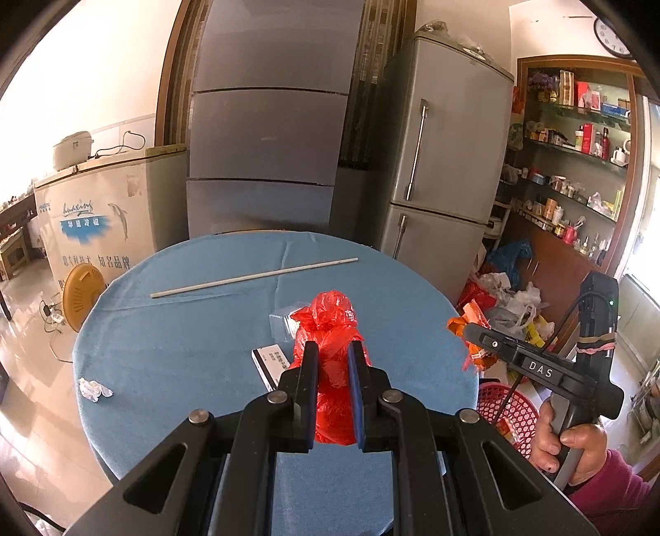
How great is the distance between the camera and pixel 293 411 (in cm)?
7.2

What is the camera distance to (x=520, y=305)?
3.646ft

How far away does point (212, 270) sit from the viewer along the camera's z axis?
1.971ft

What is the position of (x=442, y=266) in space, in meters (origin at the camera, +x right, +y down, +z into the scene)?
(0.536, -0.075, 1.118)

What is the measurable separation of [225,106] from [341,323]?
0.921m

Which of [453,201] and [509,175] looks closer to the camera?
[453,201]

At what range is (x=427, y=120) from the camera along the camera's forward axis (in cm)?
77.9

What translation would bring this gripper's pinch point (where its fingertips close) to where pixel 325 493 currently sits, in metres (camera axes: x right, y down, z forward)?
(-0.005, 0.217, 0.093)

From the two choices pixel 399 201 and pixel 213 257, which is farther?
pixel 399 201

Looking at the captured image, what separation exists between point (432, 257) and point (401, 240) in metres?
0.188

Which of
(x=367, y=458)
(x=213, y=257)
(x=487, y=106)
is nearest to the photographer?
(x=367, y=458)

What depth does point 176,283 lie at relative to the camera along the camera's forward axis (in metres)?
0.531

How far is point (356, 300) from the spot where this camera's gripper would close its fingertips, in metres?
0.452

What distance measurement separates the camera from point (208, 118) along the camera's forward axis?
69.3cm

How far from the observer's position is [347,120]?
1363mm

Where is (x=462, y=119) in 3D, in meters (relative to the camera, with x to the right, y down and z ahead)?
(0.540, -0.663, 0.771)

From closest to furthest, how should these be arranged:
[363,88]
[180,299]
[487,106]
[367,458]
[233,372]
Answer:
[367,458] < [233,372] < [180,299] < [487,106] < [363,88]

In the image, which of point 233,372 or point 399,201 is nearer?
point 233,372

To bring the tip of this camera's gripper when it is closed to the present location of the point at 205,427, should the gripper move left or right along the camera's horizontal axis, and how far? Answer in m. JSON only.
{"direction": "left", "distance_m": 0.036}

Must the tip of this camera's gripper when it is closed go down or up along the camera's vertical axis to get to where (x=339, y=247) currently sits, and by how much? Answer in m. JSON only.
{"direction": "up", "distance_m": 0.148}

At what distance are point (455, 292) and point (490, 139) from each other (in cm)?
78.8

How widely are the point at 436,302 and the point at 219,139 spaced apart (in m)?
0.886

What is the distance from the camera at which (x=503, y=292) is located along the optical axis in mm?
1142

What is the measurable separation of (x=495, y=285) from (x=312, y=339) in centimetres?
134.2

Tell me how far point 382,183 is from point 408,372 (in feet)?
3.086

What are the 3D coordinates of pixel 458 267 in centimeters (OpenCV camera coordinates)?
(63.6, -7.0, 113.5)

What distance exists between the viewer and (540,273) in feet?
3.743
